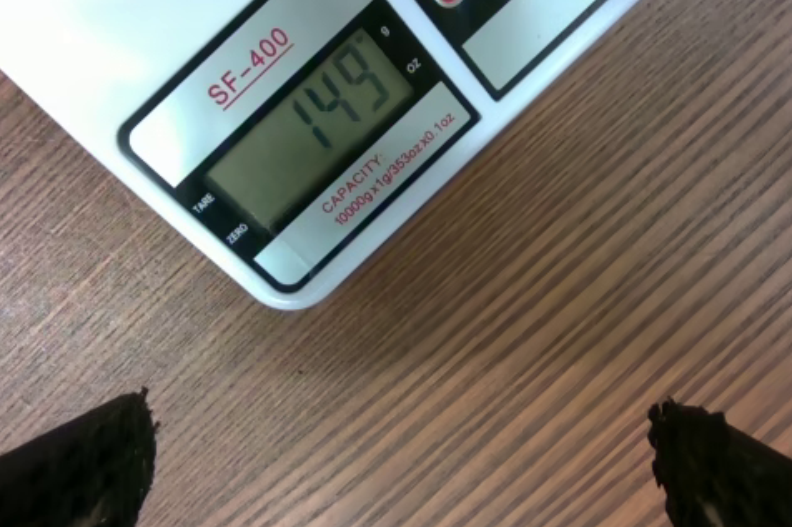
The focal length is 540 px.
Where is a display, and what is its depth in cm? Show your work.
Position in the image: (306, 137)
Edge pixels: (238, 203), (388, 58)
Size in pixels = √((388 − 238)² + (203 − 58)²) = 209 px
Physical size ≈ 5.0 cm
Distance = focal length × physical size ÷ size in pixels = 540 × 5.0 ÷ 209 = 12.9 cm
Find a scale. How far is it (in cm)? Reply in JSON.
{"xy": [285, 75], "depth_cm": 12.5}
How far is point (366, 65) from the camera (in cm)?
12.9
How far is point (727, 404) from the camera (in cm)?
18.4
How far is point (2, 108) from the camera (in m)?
0.136
